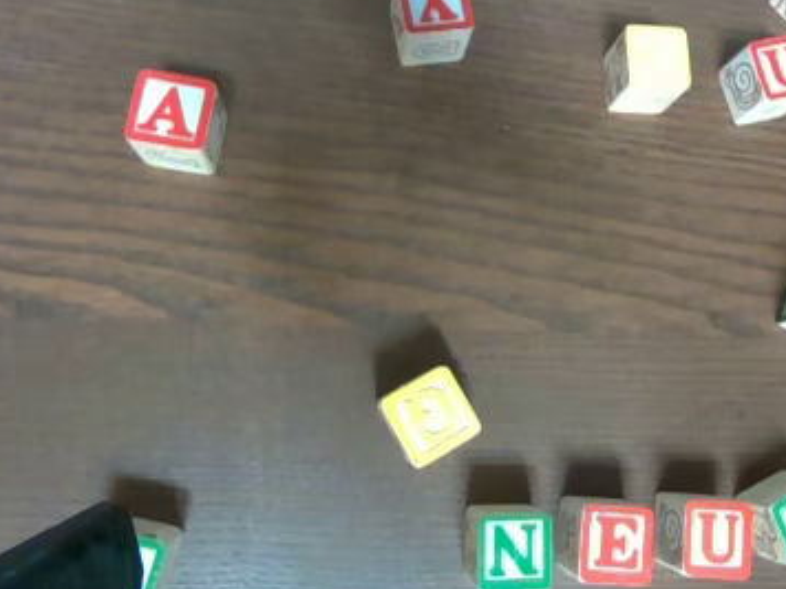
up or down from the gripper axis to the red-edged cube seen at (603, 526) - down
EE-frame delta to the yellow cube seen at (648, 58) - right 7.5 centimetres; up 2.5 centimetres; forward 26.4 centimetres
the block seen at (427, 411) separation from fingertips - 18.5 centimetres
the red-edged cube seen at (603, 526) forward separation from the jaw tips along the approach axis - 14.4 centimetres
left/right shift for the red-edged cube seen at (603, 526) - right 5.0 centimetres
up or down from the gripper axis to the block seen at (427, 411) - down
